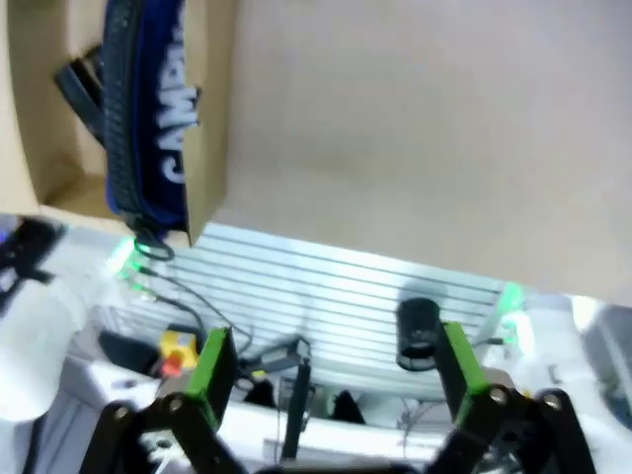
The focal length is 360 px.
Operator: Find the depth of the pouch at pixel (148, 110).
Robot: 8.6 inches
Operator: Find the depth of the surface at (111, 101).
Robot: 7.6 inches
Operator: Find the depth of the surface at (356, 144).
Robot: 11.9 inches
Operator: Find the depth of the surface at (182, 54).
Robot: 8.1 inches
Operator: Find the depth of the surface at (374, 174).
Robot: 12.4 inches
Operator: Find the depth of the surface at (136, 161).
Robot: 8.8 inches
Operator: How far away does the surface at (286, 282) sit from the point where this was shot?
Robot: 24.2 inches
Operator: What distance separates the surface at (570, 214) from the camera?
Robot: 12.0 inches
